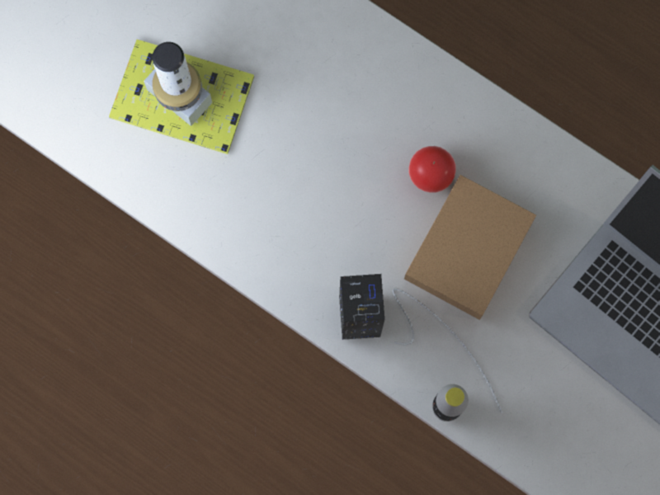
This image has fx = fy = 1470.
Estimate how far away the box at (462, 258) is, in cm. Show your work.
Physical size ≈ 20.9 cm
Endpoints: (441, 298), (498, 194)
Apparent size = √((498 - 441)² + (298 - 194)²) = 119 px
Distance = focal length · physical size / apparent size = 1470 · 20.9 / 119 = 258.2 cm
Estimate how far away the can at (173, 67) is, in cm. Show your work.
Physical size ≈ 5.2 cm
Endpoints: (157, 73), (186, 63)
Apparent size = √((186 - 157)² + (73 - 63)²) = 31 px
Distance = focal length · physical size / apparent size = 1470 · 5.2 / 31 = 246.6 cm
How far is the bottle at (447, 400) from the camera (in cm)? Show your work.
Physical size ≈ 5.1 cm
Endpoints: (438, 391), (461, 414)
Apparent size = √((461 - 438)² + (414 - 391)²) = 33 px
Distance = focal length · physical size / apparent size = 1470 · 5.1 / 33 = 227.2 cm
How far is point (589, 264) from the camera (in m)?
2.588
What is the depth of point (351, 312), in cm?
238.0
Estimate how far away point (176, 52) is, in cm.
243.2
